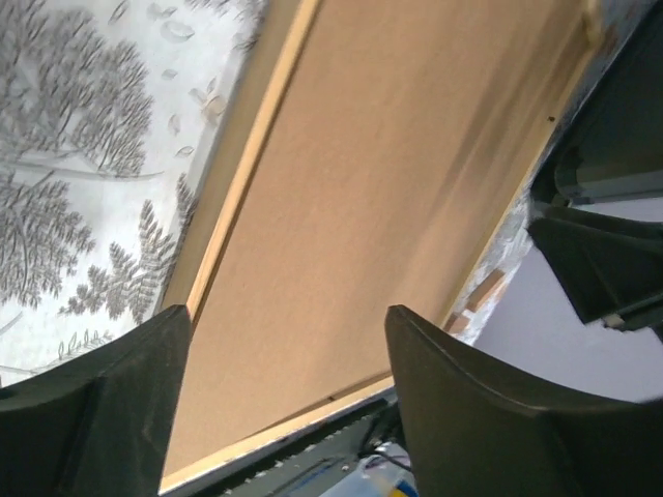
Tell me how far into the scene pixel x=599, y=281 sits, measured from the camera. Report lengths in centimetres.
31.2 centimetres
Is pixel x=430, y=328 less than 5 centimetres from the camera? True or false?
False
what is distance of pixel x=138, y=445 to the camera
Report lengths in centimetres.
9.2 centimetres
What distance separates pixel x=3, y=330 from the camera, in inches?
5.8 inches
